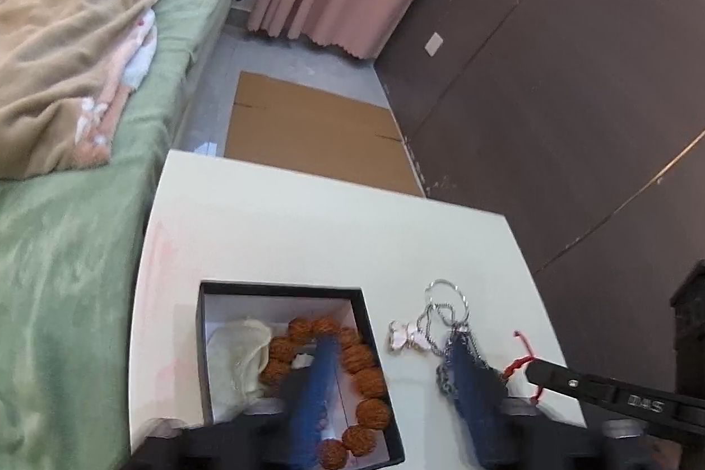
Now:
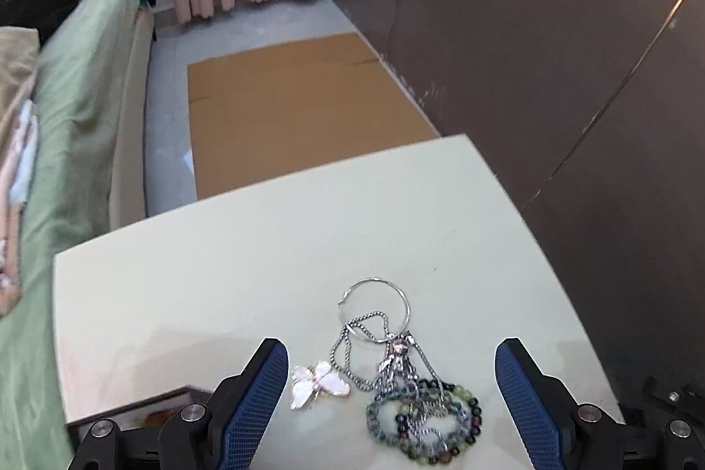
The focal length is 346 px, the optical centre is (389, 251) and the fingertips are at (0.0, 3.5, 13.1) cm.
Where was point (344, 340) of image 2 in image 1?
[426, 315]
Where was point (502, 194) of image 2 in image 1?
[522, 261]
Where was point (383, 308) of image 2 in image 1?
[452, 304]
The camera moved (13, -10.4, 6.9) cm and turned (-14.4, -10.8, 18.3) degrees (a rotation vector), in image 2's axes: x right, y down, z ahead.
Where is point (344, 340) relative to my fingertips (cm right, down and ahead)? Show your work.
In image 1: (426, 315)
Lens distortion: small
Corrected for the turn = (426, 315) rotated by (14.4, 10.8, -18.3) degrees = (498, 203)
Shift in x = 498 - 344 = 154 px
Pixels from centre = 498 - 389 = 109 px
Depth = (focal length · move right - pixels from centre · move ahead) / shift = (346 · 13 - 109 · 6.9) / 154 = (4498 - 752.1) / 154 = 3745.9 / 154 = 24.3 cm
Right of the camera ≈ -3.2 cm
Down from the camera ≈ 6.5 cm
From the fingertips = (right, down, depth) - fingertips = (-3.2, 6.5, 24.3) - (0.0, 3.5, 13.1) = (-3.2, 3.0, 11.2) cm
If I closed now, would that point be between the fingertips? no
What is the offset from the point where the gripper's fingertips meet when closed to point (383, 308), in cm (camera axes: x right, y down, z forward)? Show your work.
In image 1: (452, 304)
Lens distortion: small
Corrected for the turn = (452, 304) rotated by (14.4, 10.8, -18.3) degrees = (522, 184)
Shift in x = 522 - 383 = 139 px
Pixels from centre = 522 - 389 = 133 px
Depth = (focal length · move right - pixels from centre · move ahead) / shift = (346 · 13 - 133 · 6.9) / 139 = (4498 - 917.7) / 139 = 3580.3 / 139 = 25.8 cm
Right of the camera = (x - centre x) · depth / focal length = (383 - 389) · 25.8 / 346 = -0.4 cm
Down from the camera = (y - centre y) · depth / focal length = (308 - 251) · 25.8 / 346 = 4.3 cm
From the fingertips = (right, down, depth) - fingertips = (-0.4, 4.3, 25.8) - (0.0, 3.5, 13.1) = (-0.4, 0.8, 12.7) cm
If I closed now, would that point be between the fingertips? no
